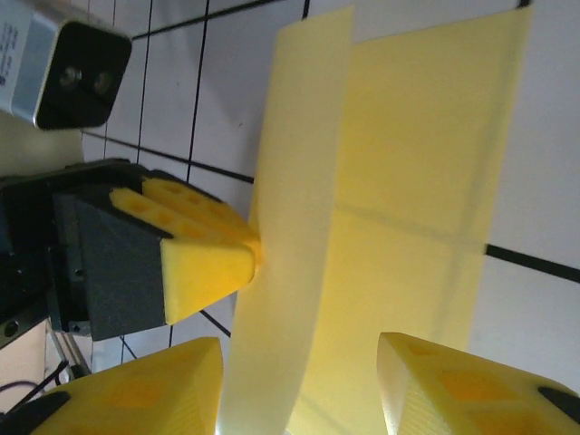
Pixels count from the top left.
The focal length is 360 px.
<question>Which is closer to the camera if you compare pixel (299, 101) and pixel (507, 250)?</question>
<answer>pixel (507, 250)</answer>
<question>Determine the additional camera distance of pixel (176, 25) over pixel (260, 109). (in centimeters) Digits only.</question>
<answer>7.5</answer>
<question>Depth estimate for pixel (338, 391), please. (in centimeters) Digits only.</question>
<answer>16.7</answer>
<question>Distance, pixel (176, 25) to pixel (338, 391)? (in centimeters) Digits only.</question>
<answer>28.2</answer>
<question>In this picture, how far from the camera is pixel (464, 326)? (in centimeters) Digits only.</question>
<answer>12.5</answer>
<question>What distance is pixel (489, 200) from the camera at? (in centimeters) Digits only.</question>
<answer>11.9</answer>
